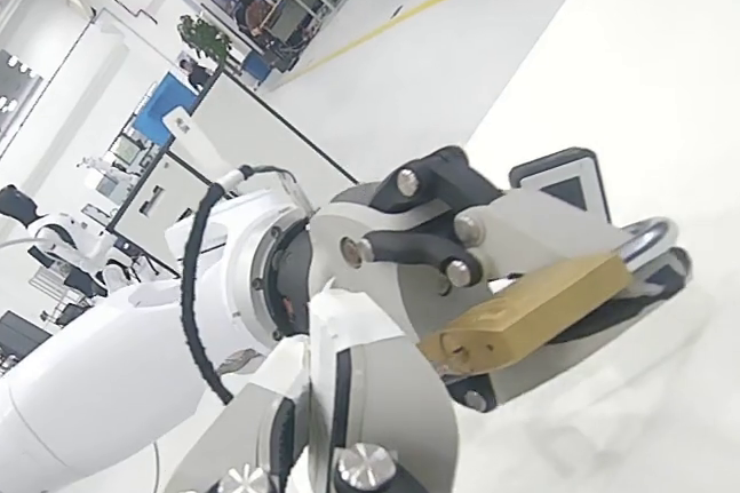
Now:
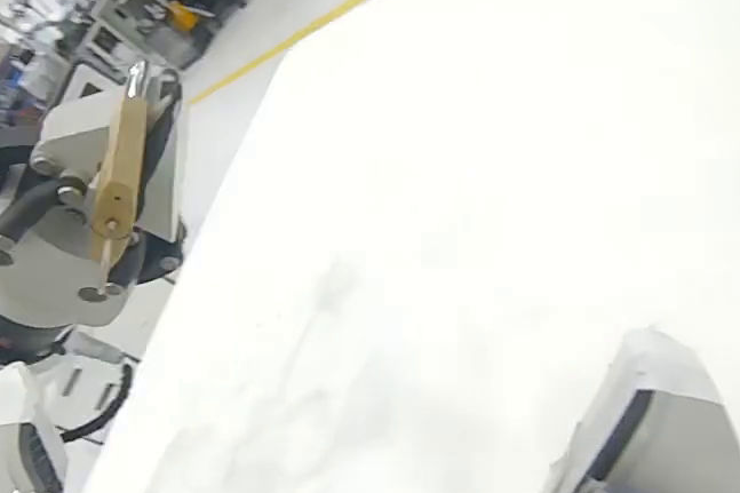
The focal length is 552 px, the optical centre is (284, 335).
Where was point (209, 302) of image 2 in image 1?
hidden
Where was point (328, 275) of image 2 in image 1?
hidden
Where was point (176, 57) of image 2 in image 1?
out of view
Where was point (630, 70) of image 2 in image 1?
out of view
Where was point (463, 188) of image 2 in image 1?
out of view
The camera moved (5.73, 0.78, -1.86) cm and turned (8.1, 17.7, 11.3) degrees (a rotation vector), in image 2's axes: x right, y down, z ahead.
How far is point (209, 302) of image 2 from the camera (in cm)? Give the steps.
Match in image 1: hidden, so can't triangulate
Depth by eye ≈ 51.2 cm
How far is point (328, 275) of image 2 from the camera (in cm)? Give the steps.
Match in image 1: hidden, so can't triangulate
Depth by eye ≈ 38.8 cm
